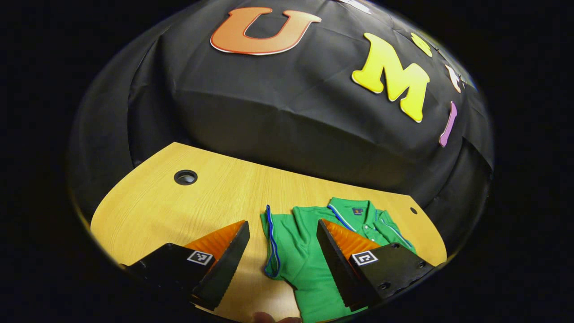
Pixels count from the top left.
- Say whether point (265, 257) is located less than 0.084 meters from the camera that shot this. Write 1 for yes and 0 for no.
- 0
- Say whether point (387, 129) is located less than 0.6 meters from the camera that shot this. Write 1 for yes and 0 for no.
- 1
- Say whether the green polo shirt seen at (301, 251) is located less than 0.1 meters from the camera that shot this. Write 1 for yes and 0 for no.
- 0
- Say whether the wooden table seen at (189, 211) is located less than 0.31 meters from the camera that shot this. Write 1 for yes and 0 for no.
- 1
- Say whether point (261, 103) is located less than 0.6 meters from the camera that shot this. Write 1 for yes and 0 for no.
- 1
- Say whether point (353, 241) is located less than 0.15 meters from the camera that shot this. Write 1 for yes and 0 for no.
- 1
